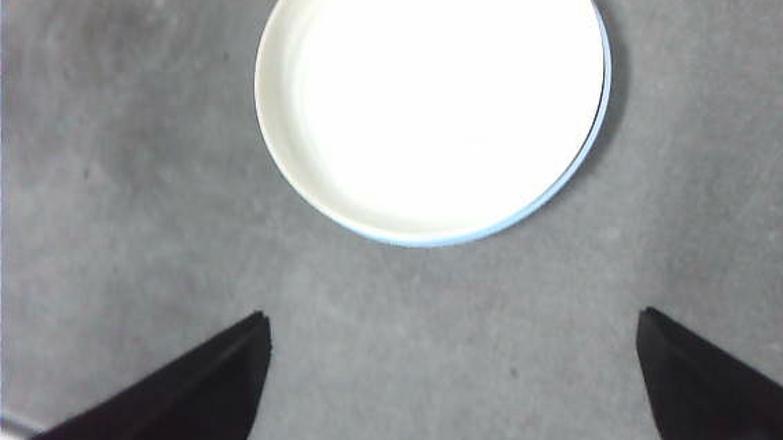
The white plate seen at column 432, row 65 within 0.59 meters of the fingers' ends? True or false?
true
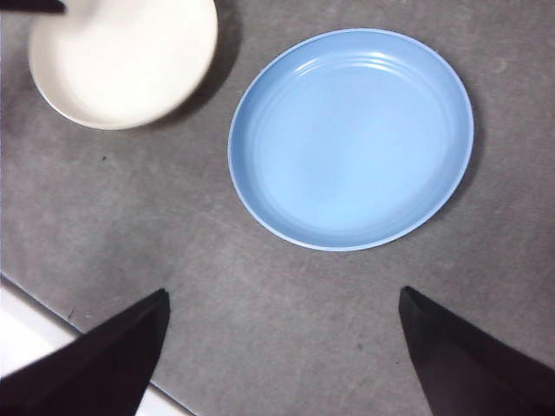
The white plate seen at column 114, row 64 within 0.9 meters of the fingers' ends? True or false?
true
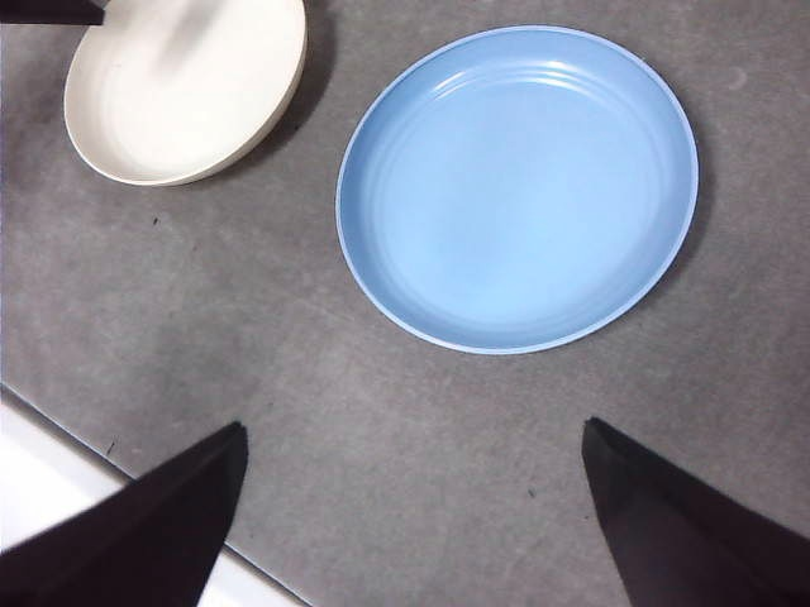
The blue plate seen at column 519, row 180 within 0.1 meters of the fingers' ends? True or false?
false
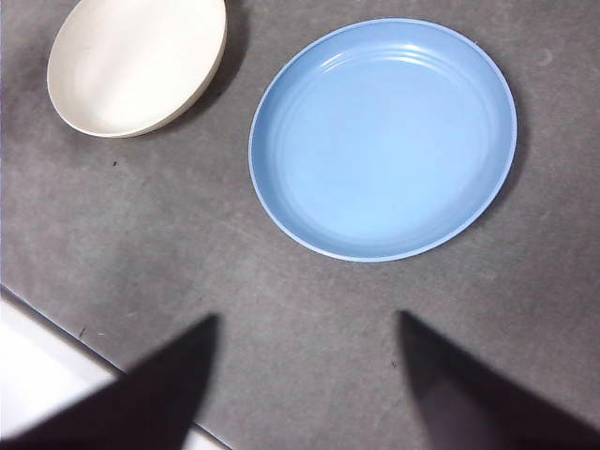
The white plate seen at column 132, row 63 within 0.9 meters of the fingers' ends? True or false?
true
